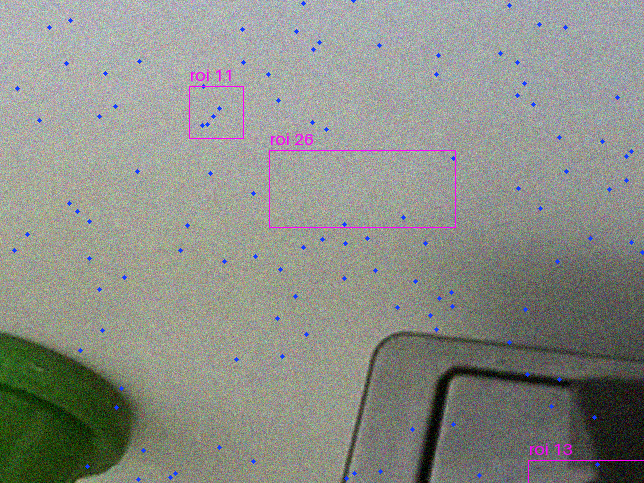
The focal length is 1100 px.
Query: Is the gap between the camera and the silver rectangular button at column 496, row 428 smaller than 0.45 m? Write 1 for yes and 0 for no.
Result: 1
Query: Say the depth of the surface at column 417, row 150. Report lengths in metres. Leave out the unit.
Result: 0.192
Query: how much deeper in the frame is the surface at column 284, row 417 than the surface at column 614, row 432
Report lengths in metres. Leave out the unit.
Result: 0.152
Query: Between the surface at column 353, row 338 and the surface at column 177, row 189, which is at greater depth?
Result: surface at column 353, row 338
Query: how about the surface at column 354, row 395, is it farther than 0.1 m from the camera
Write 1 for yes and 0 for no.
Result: 1
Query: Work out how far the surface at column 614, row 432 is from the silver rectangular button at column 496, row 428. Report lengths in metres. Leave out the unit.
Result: 0.039
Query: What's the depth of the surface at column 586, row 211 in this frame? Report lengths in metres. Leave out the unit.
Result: 0.194
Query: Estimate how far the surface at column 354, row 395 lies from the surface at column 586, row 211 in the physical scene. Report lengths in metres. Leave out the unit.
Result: 0.101
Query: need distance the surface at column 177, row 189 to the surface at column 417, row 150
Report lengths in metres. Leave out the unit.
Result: 0.052
